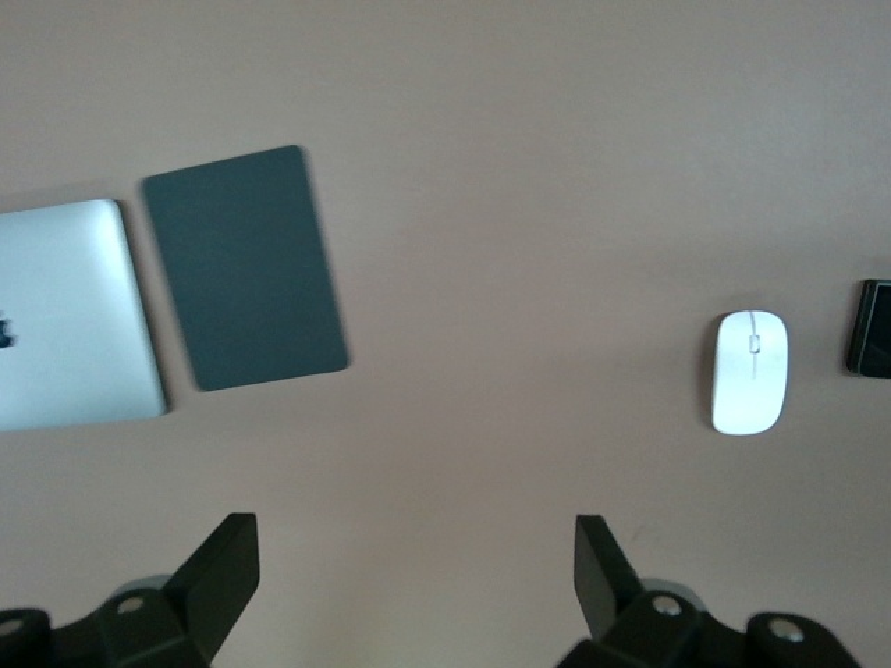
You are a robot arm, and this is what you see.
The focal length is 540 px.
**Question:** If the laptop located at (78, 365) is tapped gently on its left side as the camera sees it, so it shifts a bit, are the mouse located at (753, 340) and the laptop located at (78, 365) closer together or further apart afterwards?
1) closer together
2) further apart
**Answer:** 1

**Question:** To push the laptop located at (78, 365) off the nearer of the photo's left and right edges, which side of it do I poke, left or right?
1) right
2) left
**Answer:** 1

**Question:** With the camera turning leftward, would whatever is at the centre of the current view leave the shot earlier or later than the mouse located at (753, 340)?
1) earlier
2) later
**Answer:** 2

